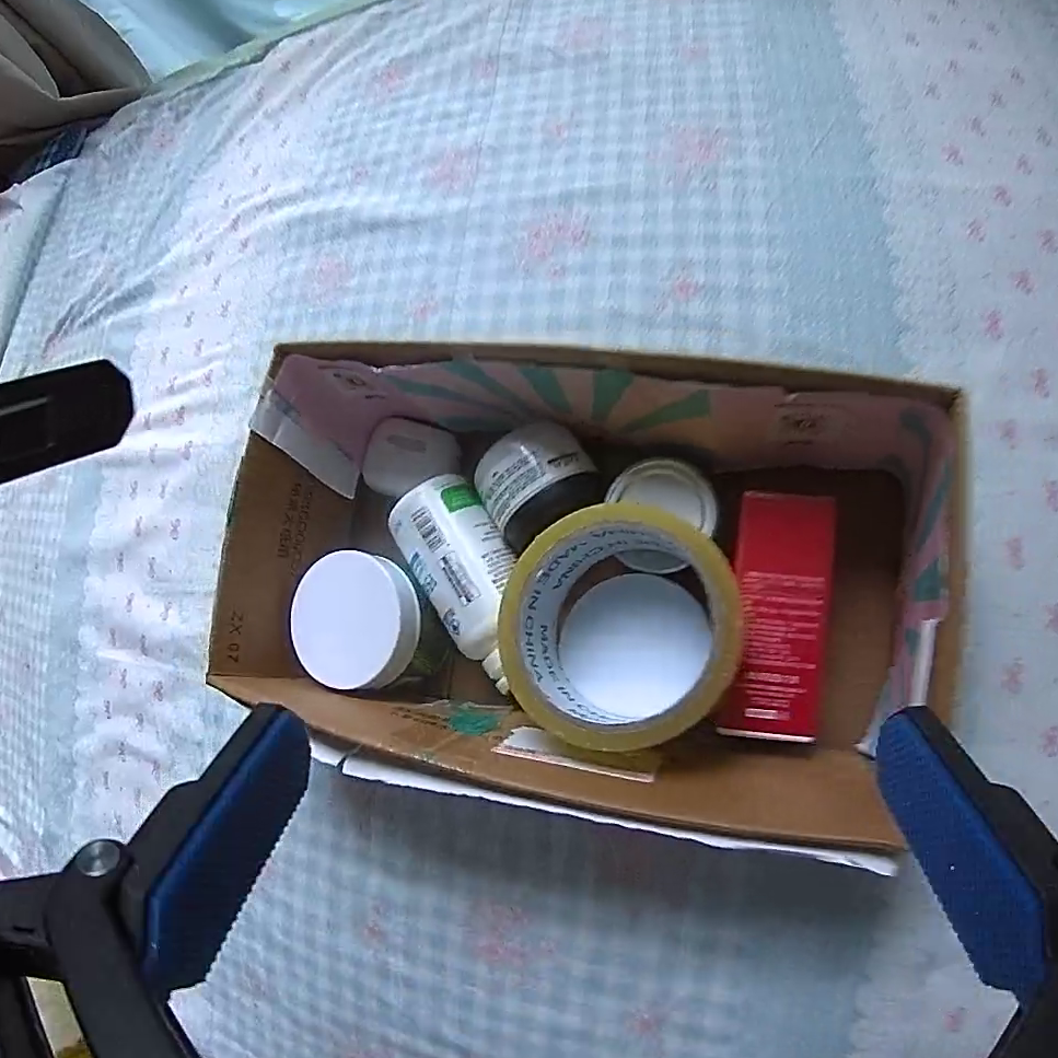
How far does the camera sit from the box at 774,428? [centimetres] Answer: 27.5 cm or so.
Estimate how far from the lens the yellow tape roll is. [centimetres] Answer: That's 27.4 cm.
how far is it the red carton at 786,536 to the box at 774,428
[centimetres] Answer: Close to 4.6 cm.
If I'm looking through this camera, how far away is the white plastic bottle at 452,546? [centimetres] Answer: Around 31.0 cm.
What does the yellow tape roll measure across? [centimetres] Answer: About 9.4 cm.
